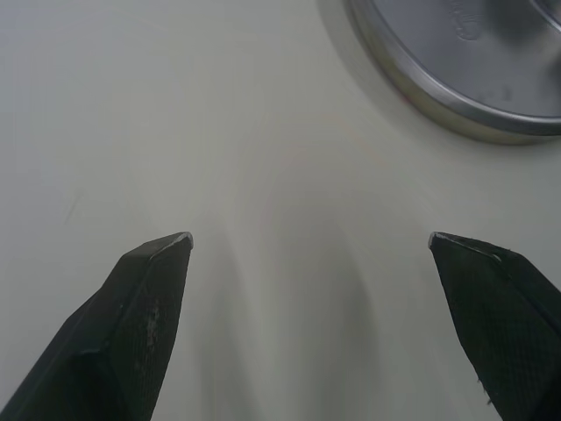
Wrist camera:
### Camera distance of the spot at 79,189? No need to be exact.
0.15 m

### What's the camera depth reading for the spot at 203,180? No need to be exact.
0.15 m

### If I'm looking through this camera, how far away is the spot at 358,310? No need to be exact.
0.13 m

